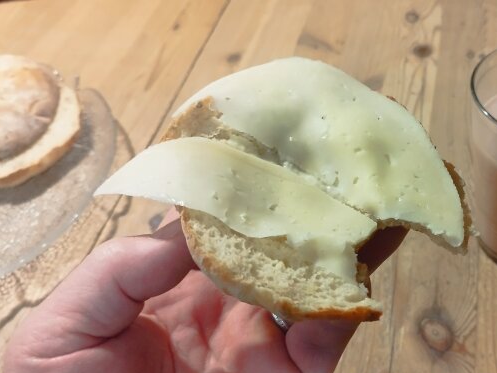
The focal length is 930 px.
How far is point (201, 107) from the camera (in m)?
0.300
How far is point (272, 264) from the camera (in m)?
0.284
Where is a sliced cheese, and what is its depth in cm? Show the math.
Position in the image: (342, 141)
Opposite edges: (230, 75), (462, 213)
Apparent size = sqrt((462 - 230)^2 + (213 - 75)^2) = 270 px
True size: about 8.8 cm
Distance = focal length * true size / apparent size = 930 * 8.8 / 270 = 30.3 cm
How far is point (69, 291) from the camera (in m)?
0.300
